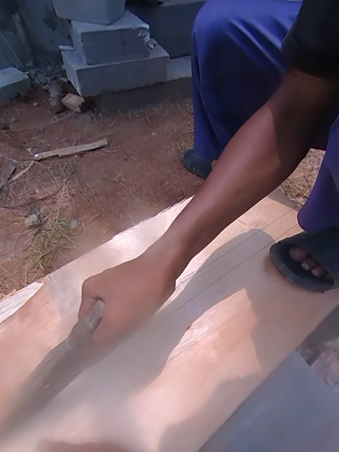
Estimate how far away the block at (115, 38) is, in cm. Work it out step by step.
Opposite edges: (73, 45), (149, 31)
True size ≈ 27.6 cm
Apparent size = √((149 - 73)² + (45 - 31)²) = 77 px
Focal length ≈ 250 px
Depth = focal length · true size / apparent size = 250 · 27.6 / 77 = 89.6 cm
